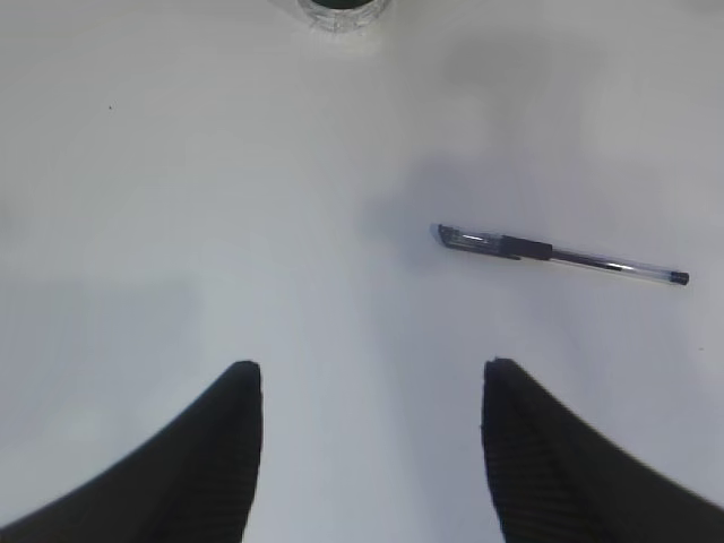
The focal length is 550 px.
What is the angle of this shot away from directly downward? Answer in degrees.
~11 degrees.
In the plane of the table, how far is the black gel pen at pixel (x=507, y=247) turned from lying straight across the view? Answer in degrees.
~10 degrees.
